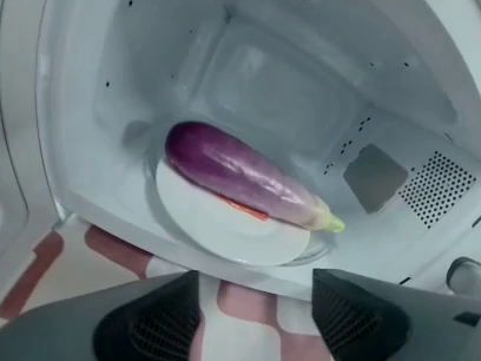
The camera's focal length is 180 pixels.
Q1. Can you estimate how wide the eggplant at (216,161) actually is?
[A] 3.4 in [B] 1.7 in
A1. [B]

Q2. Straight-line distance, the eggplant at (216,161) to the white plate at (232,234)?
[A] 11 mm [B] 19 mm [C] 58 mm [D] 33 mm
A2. [C]

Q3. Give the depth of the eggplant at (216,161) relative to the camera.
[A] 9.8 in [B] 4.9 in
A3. [B]

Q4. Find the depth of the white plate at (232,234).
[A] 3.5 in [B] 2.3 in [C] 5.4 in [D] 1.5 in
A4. [C]

